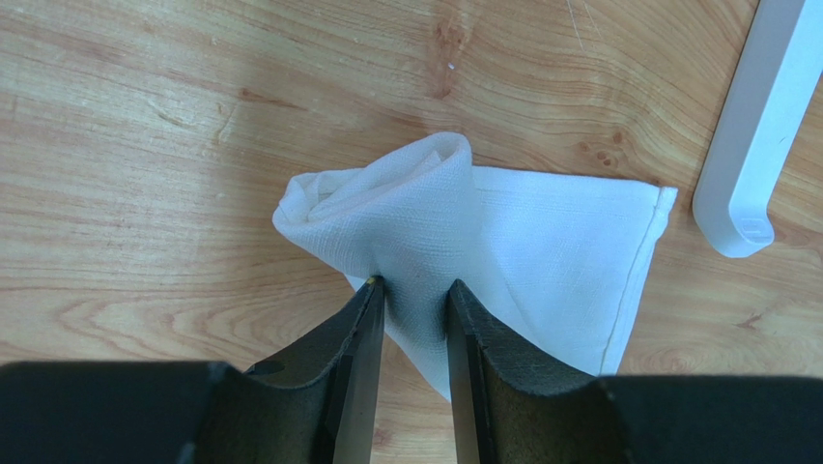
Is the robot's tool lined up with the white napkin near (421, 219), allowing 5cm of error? Yep.
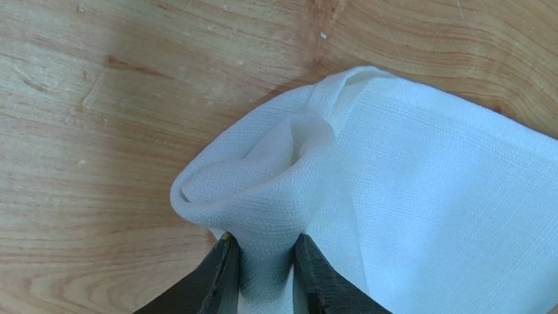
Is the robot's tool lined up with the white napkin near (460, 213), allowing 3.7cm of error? Nope.
